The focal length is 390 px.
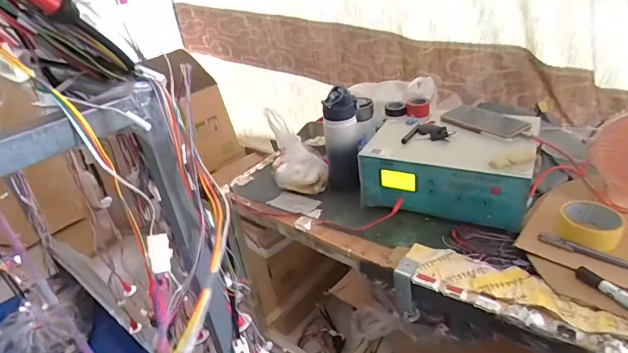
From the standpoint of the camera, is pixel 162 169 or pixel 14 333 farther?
pixel 14 333

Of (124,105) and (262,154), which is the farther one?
(262,154)

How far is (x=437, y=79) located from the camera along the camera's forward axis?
3.560 ft

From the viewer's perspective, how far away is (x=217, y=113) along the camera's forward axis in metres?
1.600

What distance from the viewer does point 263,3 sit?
4.687 ft

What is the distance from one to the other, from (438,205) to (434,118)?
0.741ft

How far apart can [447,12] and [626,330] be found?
2.698 ft

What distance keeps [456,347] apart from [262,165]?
0.661 meters

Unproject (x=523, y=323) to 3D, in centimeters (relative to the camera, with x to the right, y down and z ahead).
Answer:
(29.6, 20.7, 54.3)

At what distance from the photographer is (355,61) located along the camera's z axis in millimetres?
1275

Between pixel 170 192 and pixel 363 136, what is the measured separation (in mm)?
573

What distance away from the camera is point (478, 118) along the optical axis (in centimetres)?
106.5

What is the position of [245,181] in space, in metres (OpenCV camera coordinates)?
(-0.181, 0.014, 1.013)

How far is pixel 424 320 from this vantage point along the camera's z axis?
897 mm

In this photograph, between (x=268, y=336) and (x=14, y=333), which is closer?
(x=268, y=336)

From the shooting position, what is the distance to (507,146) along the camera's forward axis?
699 millimetres

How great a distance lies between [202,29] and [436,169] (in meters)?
1.337

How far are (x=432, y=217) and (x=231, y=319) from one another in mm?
424

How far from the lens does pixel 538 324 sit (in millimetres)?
535

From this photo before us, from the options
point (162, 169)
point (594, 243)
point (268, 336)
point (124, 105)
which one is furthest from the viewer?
point (268, 336)

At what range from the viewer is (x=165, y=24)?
2.102 m

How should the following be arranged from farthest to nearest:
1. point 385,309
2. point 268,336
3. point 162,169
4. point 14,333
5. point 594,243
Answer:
point 14,333, point 268,336, point 385,309, point 594,243, point 162,169

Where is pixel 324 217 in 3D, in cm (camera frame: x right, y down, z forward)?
(2.3, 9.1, 85.0)
